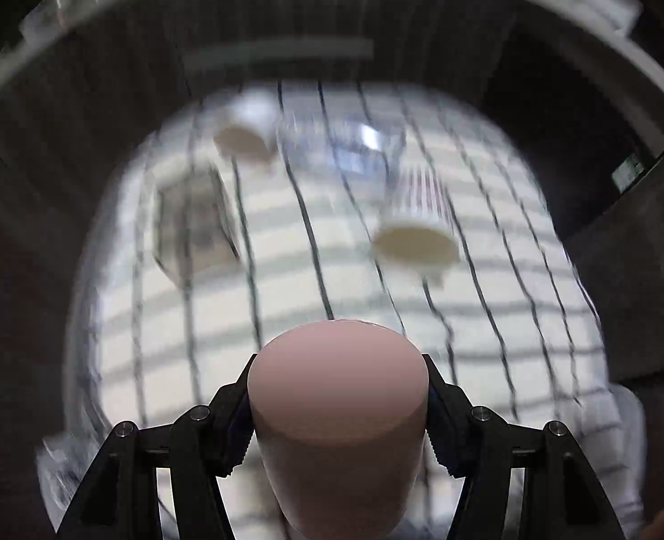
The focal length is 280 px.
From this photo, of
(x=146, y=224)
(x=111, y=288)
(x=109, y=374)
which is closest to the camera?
(x=109, y=374)

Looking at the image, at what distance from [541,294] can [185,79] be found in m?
1.070

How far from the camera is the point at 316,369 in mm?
83

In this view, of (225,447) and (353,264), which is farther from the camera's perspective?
(353,264)

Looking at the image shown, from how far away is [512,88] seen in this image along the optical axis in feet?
1.897

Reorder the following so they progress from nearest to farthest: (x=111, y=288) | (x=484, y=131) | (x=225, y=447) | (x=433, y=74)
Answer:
(x=225, y=447), (x=111, y=288), (x=484, y=131), (x=433, y=74)

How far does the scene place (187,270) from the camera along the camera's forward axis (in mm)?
251

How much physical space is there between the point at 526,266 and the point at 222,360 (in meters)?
0.345

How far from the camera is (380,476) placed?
0.066 meters

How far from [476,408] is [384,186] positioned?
10.85 inches

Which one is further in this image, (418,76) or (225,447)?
(418,76)

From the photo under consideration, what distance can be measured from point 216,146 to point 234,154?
0.056 m

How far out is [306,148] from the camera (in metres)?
0.330

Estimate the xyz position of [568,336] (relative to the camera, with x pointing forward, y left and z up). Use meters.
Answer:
(0.237, -0.286, -0.075)

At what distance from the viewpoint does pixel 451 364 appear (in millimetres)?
225

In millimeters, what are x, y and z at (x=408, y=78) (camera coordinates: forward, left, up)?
(753, -250, 658)

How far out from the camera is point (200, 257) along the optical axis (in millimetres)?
257

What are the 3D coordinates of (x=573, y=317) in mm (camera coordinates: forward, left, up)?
(248, -307, -54)

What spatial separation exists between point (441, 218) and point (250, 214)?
190 mm

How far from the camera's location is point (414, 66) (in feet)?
2.320

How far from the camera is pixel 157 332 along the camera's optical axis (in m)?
0.222

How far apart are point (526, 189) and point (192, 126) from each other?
1.709ft
